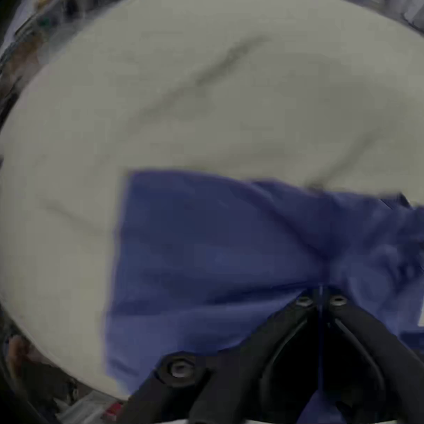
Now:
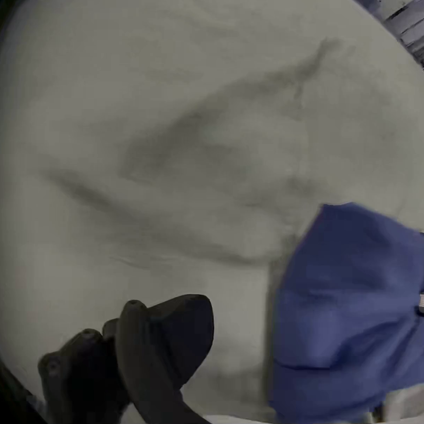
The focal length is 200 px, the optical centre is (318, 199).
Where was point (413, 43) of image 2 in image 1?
[416, 17]
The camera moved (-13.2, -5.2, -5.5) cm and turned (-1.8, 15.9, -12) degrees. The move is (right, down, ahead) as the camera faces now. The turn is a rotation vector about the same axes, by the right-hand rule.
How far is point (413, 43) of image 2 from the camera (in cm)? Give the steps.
Match in image 1: (416, 17)
Lens distortion: too large to triangulate
Estimated depth ≈ 444.3 cm
